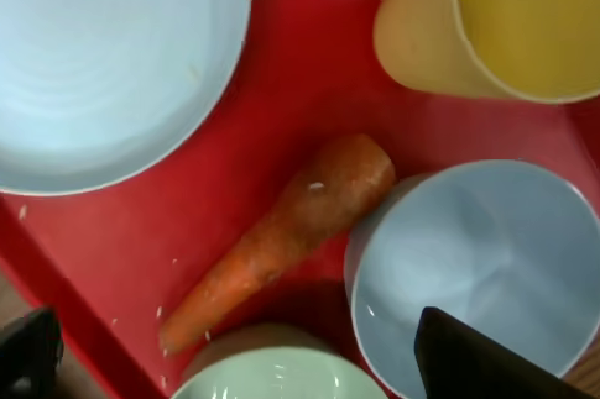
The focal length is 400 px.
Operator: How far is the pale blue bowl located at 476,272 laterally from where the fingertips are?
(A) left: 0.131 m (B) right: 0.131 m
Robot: B
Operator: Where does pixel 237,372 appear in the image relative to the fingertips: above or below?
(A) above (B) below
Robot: B
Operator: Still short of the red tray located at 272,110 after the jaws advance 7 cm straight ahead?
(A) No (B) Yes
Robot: B
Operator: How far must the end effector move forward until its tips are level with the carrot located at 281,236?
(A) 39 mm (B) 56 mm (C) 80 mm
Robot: C
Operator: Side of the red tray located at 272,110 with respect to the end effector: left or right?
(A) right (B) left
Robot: A
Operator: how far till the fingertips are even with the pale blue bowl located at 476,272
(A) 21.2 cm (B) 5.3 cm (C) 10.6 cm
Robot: C
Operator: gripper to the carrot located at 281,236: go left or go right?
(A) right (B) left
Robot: A
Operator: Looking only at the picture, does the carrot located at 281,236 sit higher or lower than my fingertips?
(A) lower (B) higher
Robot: B
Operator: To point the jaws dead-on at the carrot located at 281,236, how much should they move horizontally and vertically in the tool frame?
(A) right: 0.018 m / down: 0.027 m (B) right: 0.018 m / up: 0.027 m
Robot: A
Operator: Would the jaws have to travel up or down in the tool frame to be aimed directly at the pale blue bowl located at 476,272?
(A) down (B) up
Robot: A
